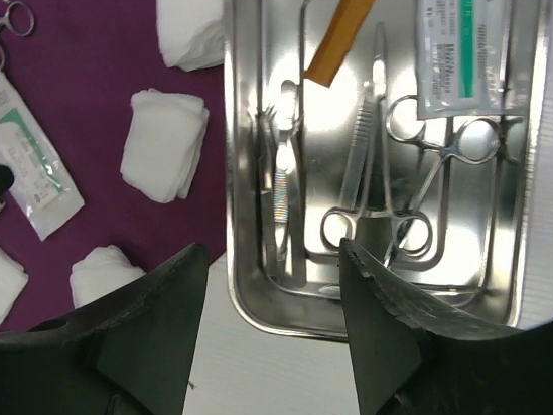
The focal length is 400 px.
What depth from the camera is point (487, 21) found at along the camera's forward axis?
0.705ft

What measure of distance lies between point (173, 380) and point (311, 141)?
179 millimetres

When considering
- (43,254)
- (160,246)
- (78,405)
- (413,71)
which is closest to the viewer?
(78,405)

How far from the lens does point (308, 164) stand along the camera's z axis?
10.13 inches

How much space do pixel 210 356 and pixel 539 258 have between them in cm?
23.6

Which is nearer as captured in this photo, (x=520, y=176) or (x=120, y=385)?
(x=120, y=385)

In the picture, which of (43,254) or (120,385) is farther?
(43,254)

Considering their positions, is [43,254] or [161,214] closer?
[161,214]

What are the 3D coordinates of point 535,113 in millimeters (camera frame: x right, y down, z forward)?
(121, -44, 181)

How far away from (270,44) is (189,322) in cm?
19.0

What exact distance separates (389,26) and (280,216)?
0.13 m

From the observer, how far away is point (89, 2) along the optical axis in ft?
0.95

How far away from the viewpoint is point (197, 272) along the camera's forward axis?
0.13 m

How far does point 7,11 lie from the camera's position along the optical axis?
31.0 cm

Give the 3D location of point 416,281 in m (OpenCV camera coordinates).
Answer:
(0.089, 0.047, 0.253)

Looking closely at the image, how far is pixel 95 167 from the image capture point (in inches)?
12.17

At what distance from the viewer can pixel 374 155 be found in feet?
0.80

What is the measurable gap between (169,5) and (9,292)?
0.28 meters

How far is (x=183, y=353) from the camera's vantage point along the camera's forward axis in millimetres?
117

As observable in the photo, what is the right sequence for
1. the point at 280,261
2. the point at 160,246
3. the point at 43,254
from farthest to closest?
the point at 43,254 > the point at 160,246 > the point at 280,261

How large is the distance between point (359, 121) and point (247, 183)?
7.9 centimetres

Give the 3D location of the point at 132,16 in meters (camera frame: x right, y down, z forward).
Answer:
(-0.102, -0.136, 0.280)

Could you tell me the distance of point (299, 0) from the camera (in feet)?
0.79
